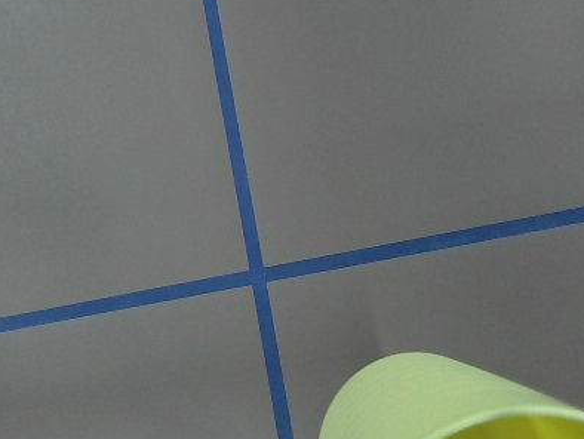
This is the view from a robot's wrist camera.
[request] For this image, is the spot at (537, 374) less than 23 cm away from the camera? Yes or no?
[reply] no
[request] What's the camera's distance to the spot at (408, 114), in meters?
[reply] That's 0.465 m.
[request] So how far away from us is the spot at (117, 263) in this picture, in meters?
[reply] Looks like 0.482 m.
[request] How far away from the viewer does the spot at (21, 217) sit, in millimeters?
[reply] The spot at (21, 217) sits about 495 mm away.
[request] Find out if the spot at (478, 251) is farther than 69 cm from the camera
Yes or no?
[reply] no
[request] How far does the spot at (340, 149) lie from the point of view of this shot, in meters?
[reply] Close to 0.469 m.
